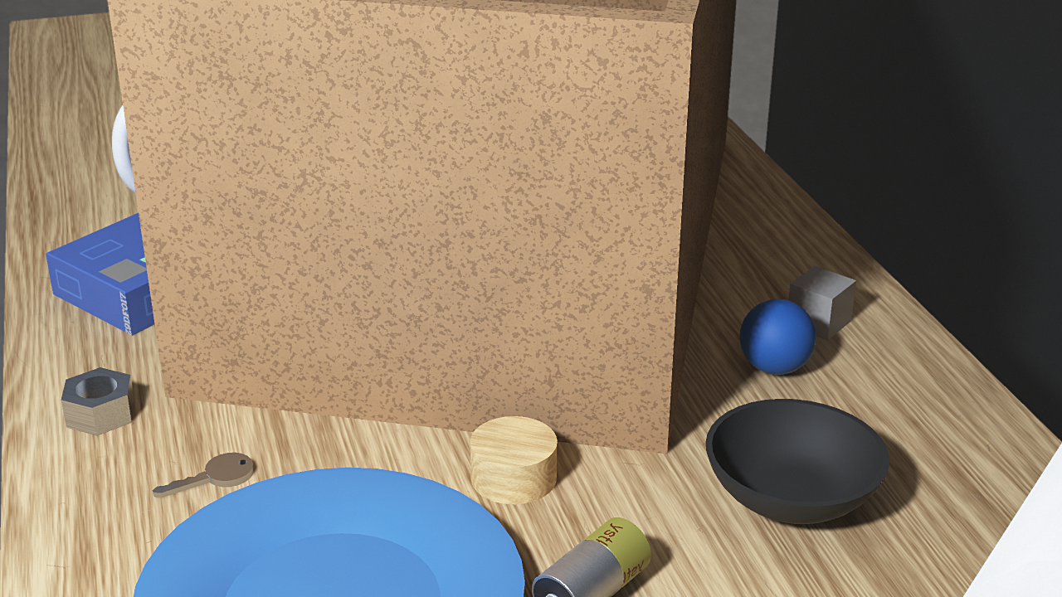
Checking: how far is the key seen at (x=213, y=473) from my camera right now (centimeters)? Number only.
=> 70.9
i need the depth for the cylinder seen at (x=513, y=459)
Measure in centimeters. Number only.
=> 68.9
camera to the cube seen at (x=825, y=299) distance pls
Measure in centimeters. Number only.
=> 81.1
